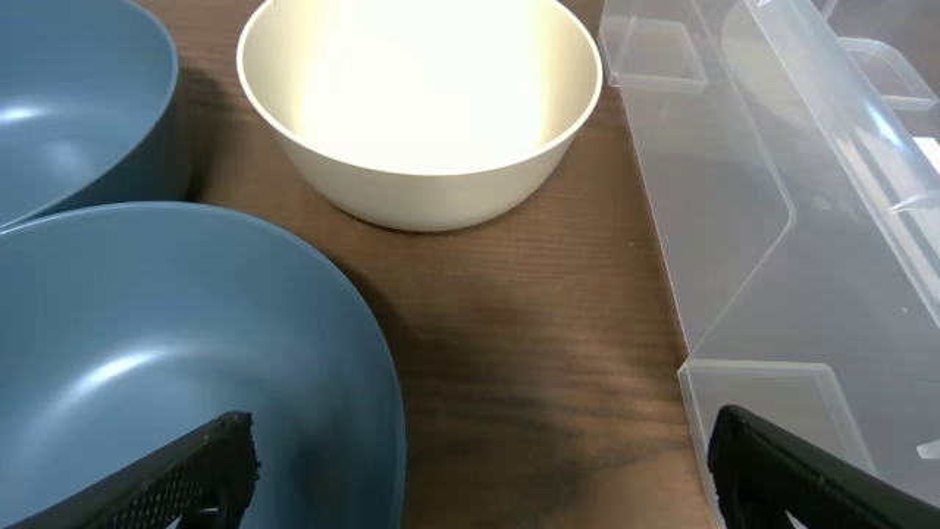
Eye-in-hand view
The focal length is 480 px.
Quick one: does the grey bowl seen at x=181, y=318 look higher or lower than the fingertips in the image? higher
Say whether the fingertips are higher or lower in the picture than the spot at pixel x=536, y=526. higher
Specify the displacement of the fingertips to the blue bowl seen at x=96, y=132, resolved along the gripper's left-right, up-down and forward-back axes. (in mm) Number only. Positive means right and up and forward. -207, +24, +193
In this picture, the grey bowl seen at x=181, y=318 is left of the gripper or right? left
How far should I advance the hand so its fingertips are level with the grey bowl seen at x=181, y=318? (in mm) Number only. 93
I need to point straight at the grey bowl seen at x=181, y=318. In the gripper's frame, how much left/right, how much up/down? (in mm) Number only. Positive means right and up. -118, -32
